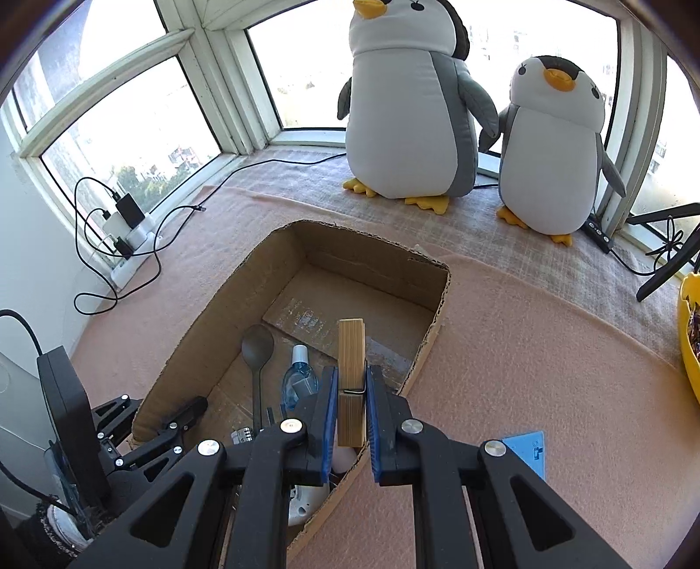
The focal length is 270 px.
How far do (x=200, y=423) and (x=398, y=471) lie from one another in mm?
229

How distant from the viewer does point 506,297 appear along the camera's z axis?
228 millimetres

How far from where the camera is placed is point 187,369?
203 millimetres

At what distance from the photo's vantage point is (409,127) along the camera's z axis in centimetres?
24.4

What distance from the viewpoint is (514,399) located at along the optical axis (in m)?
0.18

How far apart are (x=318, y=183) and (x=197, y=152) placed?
362 mm

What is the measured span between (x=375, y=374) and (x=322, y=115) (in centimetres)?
54.3

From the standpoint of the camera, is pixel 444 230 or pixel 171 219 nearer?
pixel 444 230

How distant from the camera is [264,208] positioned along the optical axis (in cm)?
38.3

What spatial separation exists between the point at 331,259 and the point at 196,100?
1.818 ft

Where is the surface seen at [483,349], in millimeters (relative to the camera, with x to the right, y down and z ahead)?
(112, 38, 207)

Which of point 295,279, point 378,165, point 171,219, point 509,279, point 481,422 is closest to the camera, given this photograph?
point 481,422

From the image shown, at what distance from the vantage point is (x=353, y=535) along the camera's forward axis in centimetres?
14.7

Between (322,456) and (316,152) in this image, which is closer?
(322,456)

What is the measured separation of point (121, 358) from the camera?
0.934 ft

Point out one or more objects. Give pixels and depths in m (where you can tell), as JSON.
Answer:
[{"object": "cardboard box", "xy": [437, 302]}, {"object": "grey spoon", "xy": [258, 345], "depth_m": 0.236}, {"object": "blue bottle", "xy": [297, 376]}, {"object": "yellow bowl", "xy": [691, 332]}, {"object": "blue card", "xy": [529, 451], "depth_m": 0.148}, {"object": "wooden clothespin", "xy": [351, 372], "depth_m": 0.122}]

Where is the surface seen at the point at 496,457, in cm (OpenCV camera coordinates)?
(4.0, 4.3, 5.9)

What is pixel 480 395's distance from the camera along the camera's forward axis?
0.19 m
